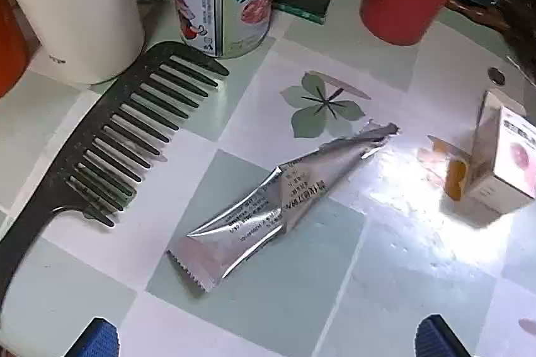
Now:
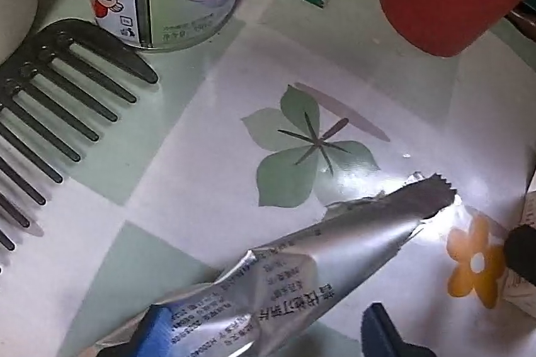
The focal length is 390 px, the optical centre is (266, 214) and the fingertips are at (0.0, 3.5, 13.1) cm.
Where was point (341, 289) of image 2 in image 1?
[329, 184]
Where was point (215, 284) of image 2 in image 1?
[260, 187]
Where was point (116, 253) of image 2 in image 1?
[213, 168]
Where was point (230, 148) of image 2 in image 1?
[274, 108]
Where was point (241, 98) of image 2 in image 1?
[277, 81]
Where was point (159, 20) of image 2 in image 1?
[228, 39]
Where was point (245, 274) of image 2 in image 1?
[276, 181]
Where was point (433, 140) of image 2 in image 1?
[400, 97]
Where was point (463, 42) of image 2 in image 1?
[417, 34]
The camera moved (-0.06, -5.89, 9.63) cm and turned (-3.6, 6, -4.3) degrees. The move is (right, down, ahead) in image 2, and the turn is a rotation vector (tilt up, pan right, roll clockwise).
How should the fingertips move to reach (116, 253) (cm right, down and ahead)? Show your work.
Match in image 1: (213, 168)
Lens distortion: small
With the camera's turn undone = (213, 168) rotated by (3.6, -6, 4.3) degrees = (175, 136)
Shift in y = 136 - 253 = -117 px
Pixels from centre = 136 - 214 = -78 px
Depth = (focal length · move down - pixels from centre · move ahead) / shift = (390 · (-5.89) - (-78) · 9.63) / (-117) = (-2297.1 - (-751.14)) / (-117) = -1545.96 / (-117) = 13.2 cm
Right of the camera ≈ -5.3 cm
Down from the camera ≈ 1.4 cm
From the fingertips = (right, down, depth) - fingertips = (-5.3, 1.4, 13.2) - (0.0, 3.5, 13.1) = (-5.3, -2.1, 0.1) cm
Would closing now pinch that exact spot? no
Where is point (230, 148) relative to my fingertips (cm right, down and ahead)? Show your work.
Match in image 1: (274, 108)
Lens distortion: small
With the camera's turn undone = (274, 108) rotated by (3.6, -6, 4.3) degrees = (242, 80)
Shift in y = 80 - 148 = -68 px
Pixels from centre = 80 - 214 = -134 px
Depth = (focal length · move down - pixels from centre · move ahead) / shift = (390 · (-5.89) - (-134) · 9.63) / (-68) = (-2297.1 - (-1290.42)) / (-68) = -1006.68 / (-68) = 14.8 cm
Right of the camera = (x - centre x) · depth / focal length = (230 - 266) · 14.8 / 390 = -1.4 cm
Down from the camera = (y - centre y) · depth / focal length = (148 - 214) · 14.8 / 390 = -2.5 cm
From the fingertips = (right, down, depth) - fingertips = (-1.4, -2.5, 14.8) - (0.0, 3.5, 13.1) = (-1.4, -6.0, 1.7) cm
Would closing now pinch that exact spot? no
